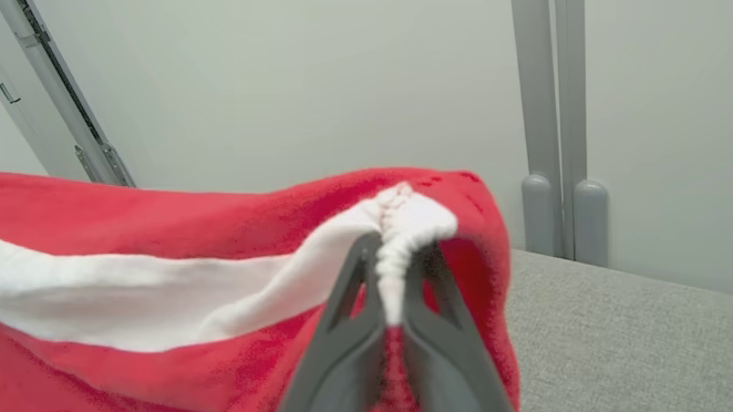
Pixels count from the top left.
The camera sees the spot at pixel (713,79) at a depth of 52 centimetres.
Depth-wise, the spot at pixel (462,100) exceeds the spot at pixel (671,30) by 18 centimetres.
Relative to the camera, the spot at pixel (9,60) sits at a depth of 110 centimetres.
The image puts the spot at pixel (691,335) at a depth of 30 centimetres.
The distance separating the spot at pixel (671,30) and the spot at pixel (58,241) is roughly 55 centimetres.
Relative to the camera, the spot at pixel (58,241) sits at a depth of 18 centimetres.
A straight line from the spot at pixel (713,79) to the spot at pixel (691,335) would be 33 centimetres long.
